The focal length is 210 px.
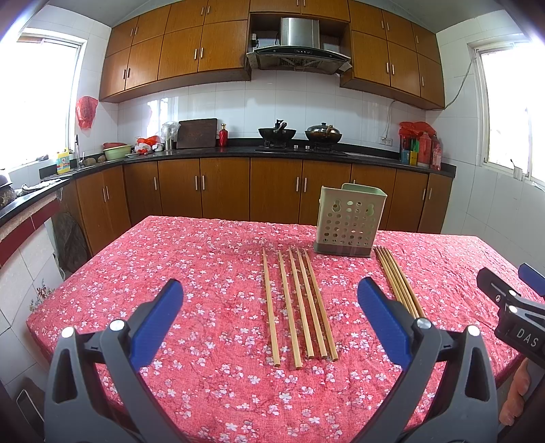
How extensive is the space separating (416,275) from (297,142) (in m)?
1.603

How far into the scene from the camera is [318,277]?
1.140ft

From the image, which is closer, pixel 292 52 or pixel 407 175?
pixel 292 52

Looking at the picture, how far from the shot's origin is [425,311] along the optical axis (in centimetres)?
24.7

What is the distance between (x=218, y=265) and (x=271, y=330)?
173 mm

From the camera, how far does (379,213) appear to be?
0.368m

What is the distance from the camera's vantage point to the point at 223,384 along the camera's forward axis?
162 mm

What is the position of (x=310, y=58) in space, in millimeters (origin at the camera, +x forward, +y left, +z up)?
(1261, -306, 1302)

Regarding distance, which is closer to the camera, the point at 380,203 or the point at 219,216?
the point at 380,203

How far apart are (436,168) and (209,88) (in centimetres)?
228.4

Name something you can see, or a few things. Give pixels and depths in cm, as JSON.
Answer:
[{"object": "red floral tablecloth", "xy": [211, 273], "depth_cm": 34.3}, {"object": "pale green perforated utensil holder", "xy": [350, 221], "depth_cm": 38.5}, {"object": "black counter", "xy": [238, 152], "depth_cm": 139.8}]

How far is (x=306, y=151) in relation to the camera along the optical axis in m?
1.478

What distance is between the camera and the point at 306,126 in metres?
1.811

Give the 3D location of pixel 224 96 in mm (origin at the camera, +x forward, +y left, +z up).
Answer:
(1704, 450, 1206)

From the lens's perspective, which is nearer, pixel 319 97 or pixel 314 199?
pixel 314 199

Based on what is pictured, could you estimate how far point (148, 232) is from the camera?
0.468 meters

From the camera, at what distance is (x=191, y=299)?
0.919 ft

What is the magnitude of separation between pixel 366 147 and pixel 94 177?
2.395 meters
